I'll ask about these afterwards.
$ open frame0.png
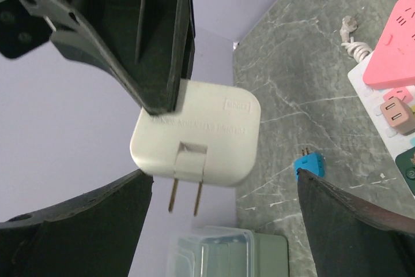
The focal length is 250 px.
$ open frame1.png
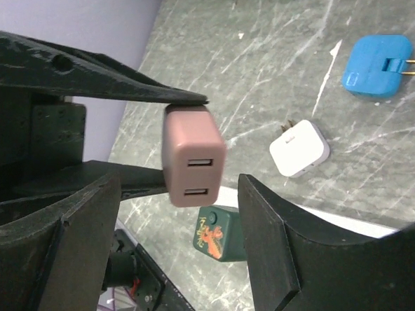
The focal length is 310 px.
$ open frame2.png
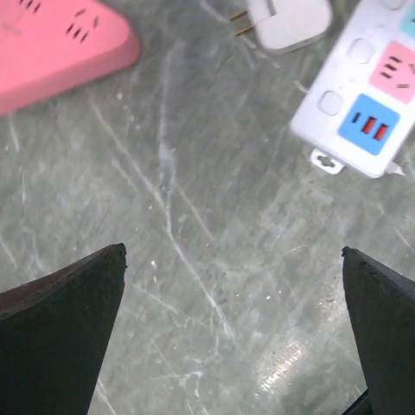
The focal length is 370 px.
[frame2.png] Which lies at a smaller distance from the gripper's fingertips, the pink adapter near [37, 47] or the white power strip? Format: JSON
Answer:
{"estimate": "white power strip"}
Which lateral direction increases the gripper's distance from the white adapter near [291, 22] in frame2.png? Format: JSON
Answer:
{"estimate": "left"}
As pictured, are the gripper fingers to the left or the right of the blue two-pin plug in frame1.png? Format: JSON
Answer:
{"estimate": "left"}
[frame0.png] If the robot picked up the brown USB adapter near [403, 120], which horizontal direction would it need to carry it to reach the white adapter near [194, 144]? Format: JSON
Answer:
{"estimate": "left"}
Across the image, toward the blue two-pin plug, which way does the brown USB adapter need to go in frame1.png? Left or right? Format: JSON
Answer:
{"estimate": "right"}
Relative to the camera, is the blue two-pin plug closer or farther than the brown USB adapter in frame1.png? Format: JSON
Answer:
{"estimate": "farther"}
